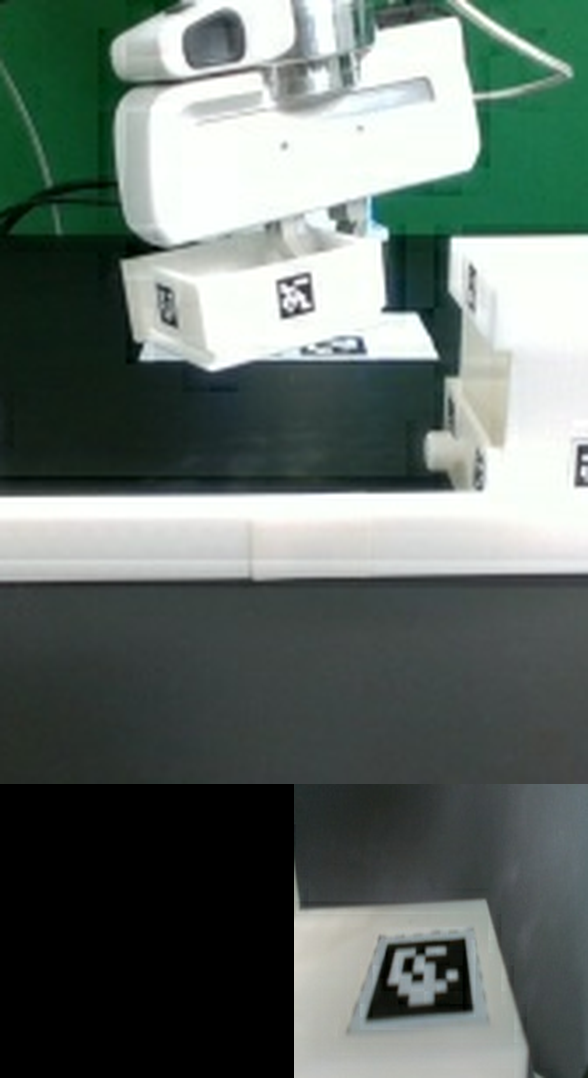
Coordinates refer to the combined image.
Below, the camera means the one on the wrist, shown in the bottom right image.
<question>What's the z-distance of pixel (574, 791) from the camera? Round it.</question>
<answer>It's roughly 15 cm from the lens.</answer>
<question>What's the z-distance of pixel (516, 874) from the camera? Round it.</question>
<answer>It's roughly 16 cm from the lens.</answer>
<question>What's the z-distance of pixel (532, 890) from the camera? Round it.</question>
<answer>It's roughly 16 cm from the lens.</answer>
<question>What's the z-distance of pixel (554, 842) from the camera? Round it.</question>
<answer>It's roughly 16 cm from the lens.</answer>
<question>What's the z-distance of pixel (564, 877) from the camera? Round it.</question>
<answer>It's roughly 16 cm from the lens.</answer>
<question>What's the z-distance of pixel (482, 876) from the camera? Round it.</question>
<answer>It's roughly 16 cm from the lens.</answer>
